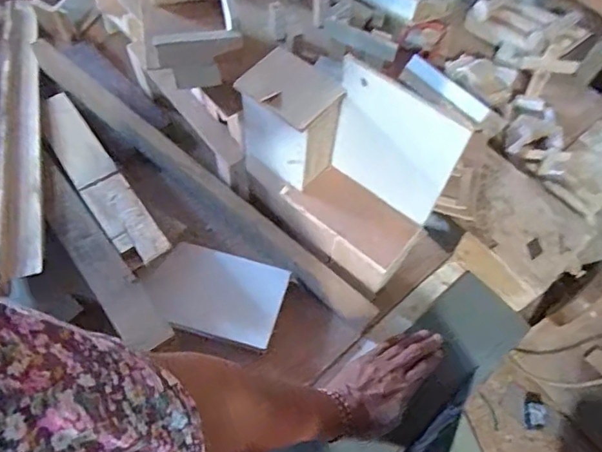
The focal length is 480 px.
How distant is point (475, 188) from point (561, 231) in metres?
0.11

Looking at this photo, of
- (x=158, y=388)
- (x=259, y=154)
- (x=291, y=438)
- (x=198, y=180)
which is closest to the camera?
(x=158, y=388)

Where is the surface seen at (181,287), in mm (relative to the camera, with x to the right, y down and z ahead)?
(-127, 65, 512)

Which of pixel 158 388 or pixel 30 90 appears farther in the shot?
pixel 30 90

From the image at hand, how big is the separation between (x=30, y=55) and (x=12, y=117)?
123mm

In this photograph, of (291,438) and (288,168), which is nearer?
(291,438)

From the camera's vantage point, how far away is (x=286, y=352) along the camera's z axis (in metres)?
0.54

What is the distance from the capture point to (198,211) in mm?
612

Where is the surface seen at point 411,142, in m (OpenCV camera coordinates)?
(0.097, -0.074, 0.421)

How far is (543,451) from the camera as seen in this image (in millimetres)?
1213

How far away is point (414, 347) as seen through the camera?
0.52 meters

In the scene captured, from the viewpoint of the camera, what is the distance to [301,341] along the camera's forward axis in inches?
21.47

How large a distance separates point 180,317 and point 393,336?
23.7cm

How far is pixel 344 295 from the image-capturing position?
551 millimetres

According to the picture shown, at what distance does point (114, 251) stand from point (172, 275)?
6.9cm

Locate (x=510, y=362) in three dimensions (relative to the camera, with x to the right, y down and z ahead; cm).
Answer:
(55.4, 36.1, 125.9)

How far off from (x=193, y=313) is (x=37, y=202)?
224 millimetres

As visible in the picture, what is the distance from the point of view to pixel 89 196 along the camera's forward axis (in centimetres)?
56.2

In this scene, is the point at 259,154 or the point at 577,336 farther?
the point at 577,336

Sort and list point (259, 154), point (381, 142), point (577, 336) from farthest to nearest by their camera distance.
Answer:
point (577, 336)
point (259, 154)
point (381, 142)

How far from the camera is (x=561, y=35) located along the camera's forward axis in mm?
754

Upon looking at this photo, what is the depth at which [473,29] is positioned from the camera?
31.72 inches

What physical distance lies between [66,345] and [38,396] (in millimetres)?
30
